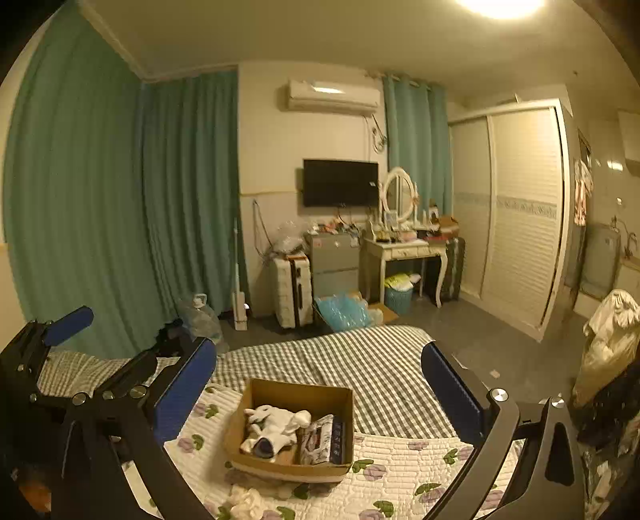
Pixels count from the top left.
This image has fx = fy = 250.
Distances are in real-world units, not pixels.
The segment joining point (199, 237) and point (235, 110) has a length of 1.19 m.
The estimated depth of point (390, 125) from the camera is 2.10 m.
Relative to the camera, point (462, 86) sits at a depth of 1.89 m.
In this image, the depth of point (199, 237) is roughly 2.00 m.
The camera is separated from point (224, 348) by 1.73 m.
